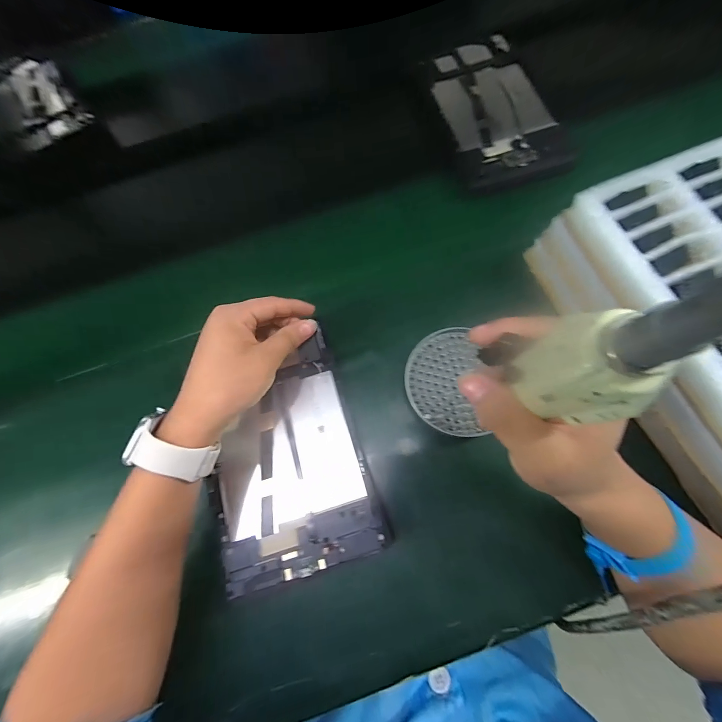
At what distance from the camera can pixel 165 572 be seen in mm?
262

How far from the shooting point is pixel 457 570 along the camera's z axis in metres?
0.305

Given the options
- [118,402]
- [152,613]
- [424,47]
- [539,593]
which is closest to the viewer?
[152,613]

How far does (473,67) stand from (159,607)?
710 mm

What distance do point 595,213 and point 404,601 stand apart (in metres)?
0.397

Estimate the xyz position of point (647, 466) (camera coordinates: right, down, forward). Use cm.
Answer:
(29.5, 10.8, 33.7)

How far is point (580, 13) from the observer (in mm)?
540

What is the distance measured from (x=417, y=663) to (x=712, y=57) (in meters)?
0.762

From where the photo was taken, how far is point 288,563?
0.293 meters

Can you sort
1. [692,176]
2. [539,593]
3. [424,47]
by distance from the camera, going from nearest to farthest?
[692,176]
[539,593]
[424,47]

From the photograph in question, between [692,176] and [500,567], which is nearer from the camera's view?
[692,176]

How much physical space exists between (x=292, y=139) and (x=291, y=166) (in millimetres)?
45

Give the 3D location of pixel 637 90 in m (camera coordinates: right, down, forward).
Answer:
(0.422, -0.413, 0.500)

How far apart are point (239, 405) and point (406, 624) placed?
9.92 inches

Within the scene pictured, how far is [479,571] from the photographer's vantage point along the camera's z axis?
30.2 cm

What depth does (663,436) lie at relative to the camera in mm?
303

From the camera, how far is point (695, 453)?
279mm

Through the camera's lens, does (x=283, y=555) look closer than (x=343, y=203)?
Yes

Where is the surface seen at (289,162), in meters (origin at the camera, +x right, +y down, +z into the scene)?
(-0.138, -0.382, 0.630)

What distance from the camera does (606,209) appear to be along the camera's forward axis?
28.4 centimetres

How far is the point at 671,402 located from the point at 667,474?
0.090 metres

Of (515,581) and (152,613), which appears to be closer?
(152,613)

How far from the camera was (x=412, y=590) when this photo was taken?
0.309m
